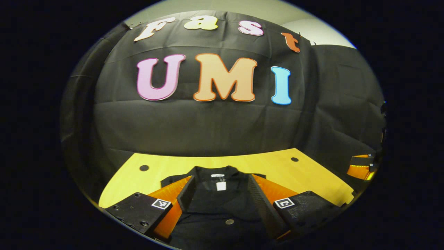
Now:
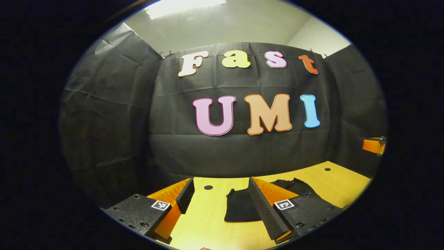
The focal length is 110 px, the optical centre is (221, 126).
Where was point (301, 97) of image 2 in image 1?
[273, 68]
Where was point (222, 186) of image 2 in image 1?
[159, 167]
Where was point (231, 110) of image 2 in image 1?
[176, 70]
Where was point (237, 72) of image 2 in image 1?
[198, 33]
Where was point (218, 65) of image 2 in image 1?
[178, 27]
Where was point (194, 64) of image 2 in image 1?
[154, 29]
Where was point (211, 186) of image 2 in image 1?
[147, 167]
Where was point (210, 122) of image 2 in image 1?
[151, 84]
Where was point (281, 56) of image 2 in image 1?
[259, 26]
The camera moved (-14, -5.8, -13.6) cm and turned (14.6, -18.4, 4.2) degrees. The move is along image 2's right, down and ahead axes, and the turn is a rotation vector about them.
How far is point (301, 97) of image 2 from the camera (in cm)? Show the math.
Same point in image 1: (273, 68)
Lens distortion: too large to triangulate
Estimated depth ≈ 62.0 cm
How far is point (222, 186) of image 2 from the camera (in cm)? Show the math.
Same point in image 1: (159, 167)
Lens distortion: too large to triangulate
Estimated depth ≈ 55.2 cm
